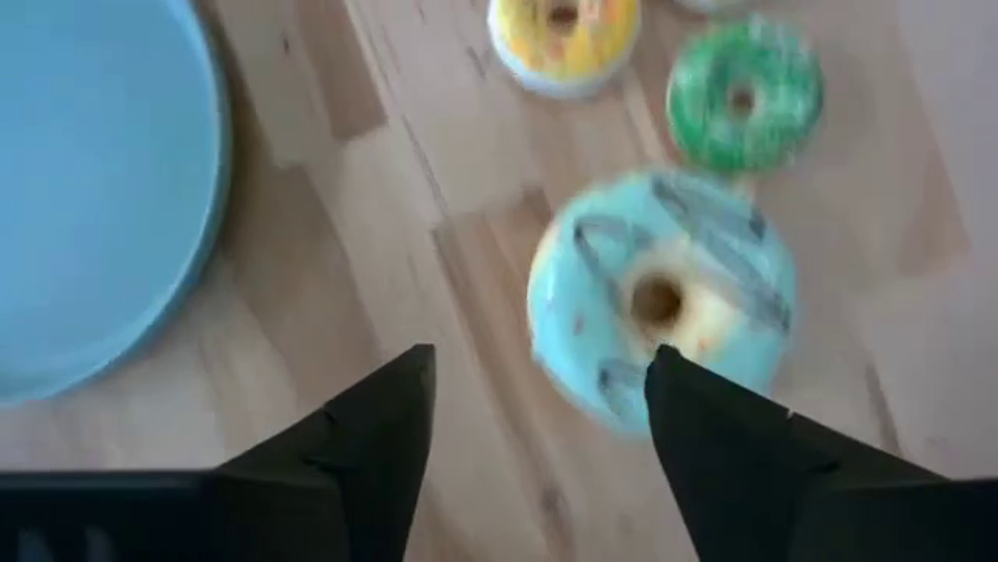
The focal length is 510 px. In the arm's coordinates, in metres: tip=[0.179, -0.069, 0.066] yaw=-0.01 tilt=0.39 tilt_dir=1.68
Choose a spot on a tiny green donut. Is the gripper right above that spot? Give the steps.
Tiny green donut: pixel (743, 94)
Going straight down, the gripper lands at: (544, 354)
Gap right in the picture ≈ 0.062 m
Gap up in the picture ≈ 0.081 m
Picture right, in the arm's axes = (cos(yaw), sin(yaw)) = (cos(-0.01), sin(-0.01)) = (1.000, -0.010)
Picture up, in the arm's axes = (-sin(yaw), cos(yaw)) = (0.010, 1.000)
Move = gap right · picture right + gap up · picture up = 0.062 · (1.000, -0.010) + 0.081 · (0.010, 1.000) = (0.063, 0.080) m
Goal = tip + move = (0.179, -0.069) + (0.063, 0.080) = (0.242, 0.011) m
Length of the move = √(0.063² + 0.080²) = 0.102 m
Lined up (within 0.02 m)? 0.102 ≥ 0.02, so no
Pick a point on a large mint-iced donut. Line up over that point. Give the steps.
Large mint-iced donut: pixel (661, 298)
Going straight down, the gripper lands at: (544, 354)
Gap right in the picture ≈ 0.036 m
Gap up in the picture ≈ 0.016 m
Picture right, in the arm's axes = (cos(yaw), sin(yaw)) = (cos(-0.01), sin(-0.01)) = (1.000, -0.010)
Picture up, in the arm's axes = (-sin(yaw), cos(yaw)) = (0.010, 1.000)
Move = gap right · picture right + gap up · picture up = 0.036 · (1.000, -0.010) + 0.016 · (0.010, 1.000) = (0.036, 0.016) m
Goal = tip + move = (0.179, -0.069) + (0.036, 0.016) = (0.215, -0.053) m
Length of the move = √(0.036² + 0.016²) = 0.039 m
Lined up already (within 0.02 m)? 0.039 ≥ 0.02, so no
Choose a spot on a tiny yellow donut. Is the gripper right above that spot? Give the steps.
Tiny yellow donut: pixel (562, 33)
Going straight down, the gripper lands at: (544, 354)
Gap right in the picture ≈ 0.006 m
Gap up in the picture ≈ 0.099 m
Picture right, in the arm's axes = (cos(yaw), sin(yaw)) = (cos(-0.01), sin(-0.01)) = (1.000, -0.010)
Picture up, in the arm's axes = (-sin(yaw), cos(yaw)) = (0.010, 1.000)
Move = gap right · picture right + gap up · picture up = 0.006 · (1.000, -0.010) + 0.099 · (0.010, 1.000) = (0.007, 0.099) m
Goal = tip + move = (0.179, -0.069) + (0.007, 0.099) = (0.186, 0.030) m
Length of the move = √(0.007² + 0.099²) = 0.099 m
Lined up (within 0.02 m)? 0.099 ≥ 0.02, so no
